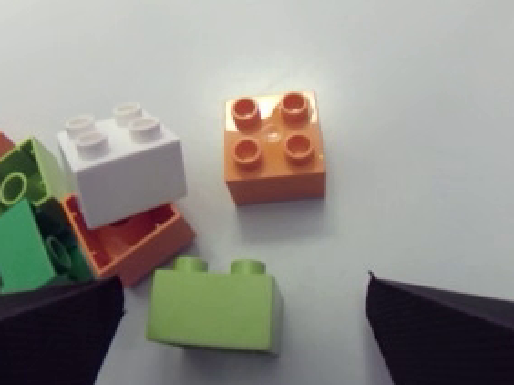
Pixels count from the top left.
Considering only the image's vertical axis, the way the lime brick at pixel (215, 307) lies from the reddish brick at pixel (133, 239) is down.
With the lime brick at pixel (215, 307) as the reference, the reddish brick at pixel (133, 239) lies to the left in the picture.
